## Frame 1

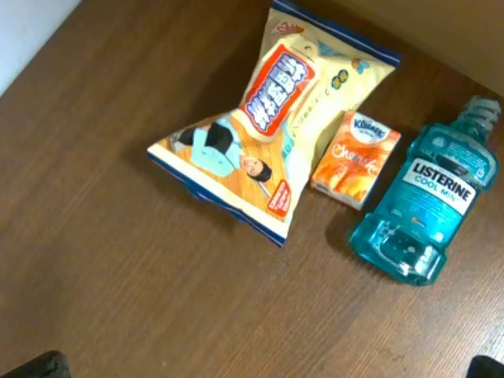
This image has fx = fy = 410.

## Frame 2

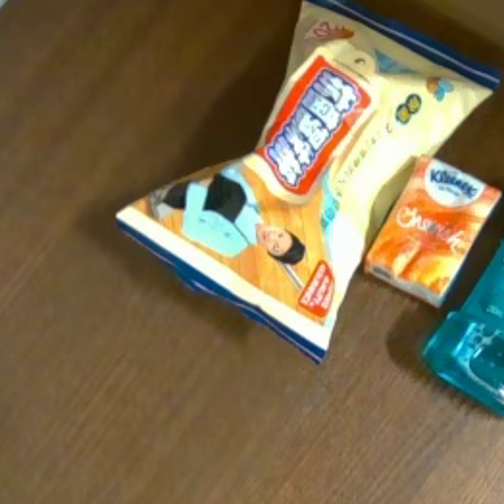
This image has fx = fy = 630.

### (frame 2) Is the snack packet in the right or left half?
right

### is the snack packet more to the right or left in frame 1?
right

